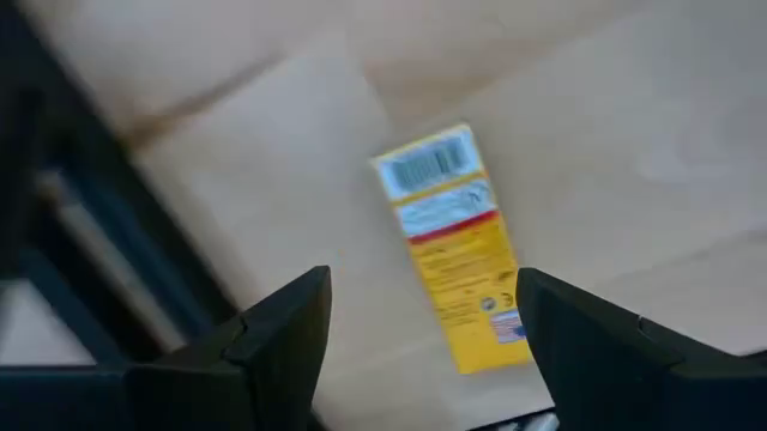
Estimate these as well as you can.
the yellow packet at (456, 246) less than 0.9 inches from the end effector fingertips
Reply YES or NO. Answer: NO
